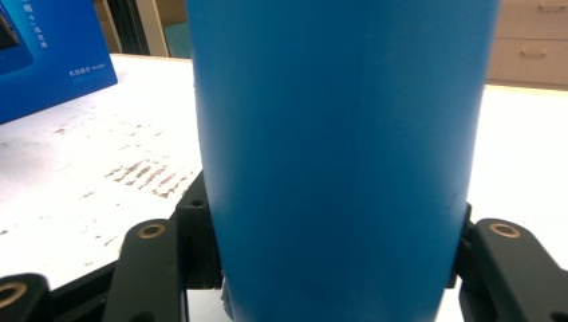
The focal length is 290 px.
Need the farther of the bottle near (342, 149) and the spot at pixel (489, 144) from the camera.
The spot at pixel (489, 144) is the farther one.

